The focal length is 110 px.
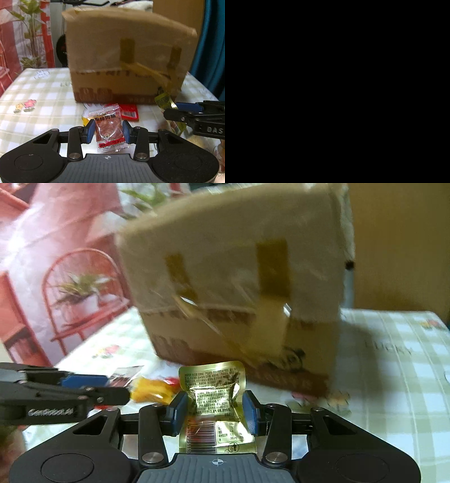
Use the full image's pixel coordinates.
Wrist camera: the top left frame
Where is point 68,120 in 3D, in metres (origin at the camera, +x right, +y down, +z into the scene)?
(-0.105, 0.069, 0.252)

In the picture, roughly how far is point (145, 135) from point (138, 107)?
0.718ft

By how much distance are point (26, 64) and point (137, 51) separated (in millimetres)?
942

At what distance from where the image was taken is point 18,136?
18.8 centimetres

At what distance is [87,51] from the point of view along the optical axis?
0.21 meters

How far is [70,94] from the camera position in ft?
1.07

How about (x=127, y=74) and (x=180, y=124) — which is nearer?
(x=180, y=124)

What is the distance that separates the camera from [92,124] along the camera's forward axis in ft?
0.41

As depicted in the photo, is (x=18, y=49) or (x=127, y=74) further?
(x=18, y=49)

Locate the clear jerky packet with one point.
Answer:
(109, 128)

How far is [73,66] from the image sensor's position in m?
0.23

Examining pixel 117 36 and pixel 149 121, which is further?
pixel 149 121

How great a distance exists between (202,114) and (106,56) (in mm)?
202

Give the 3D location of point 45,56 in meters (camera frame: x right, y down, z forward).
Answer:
(-0.635, -0.338, 0.913)

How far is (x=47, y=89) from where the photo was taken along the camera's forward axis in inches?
13.34

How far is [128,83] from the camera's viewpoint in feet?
0.87

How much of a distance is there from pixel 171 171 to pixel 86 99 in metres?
0.27

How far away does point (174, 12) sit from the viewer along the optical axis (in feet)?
1.50

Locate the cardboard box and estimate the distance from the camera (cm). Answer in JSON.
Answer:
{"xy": [126, 60], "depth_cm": 22.8}
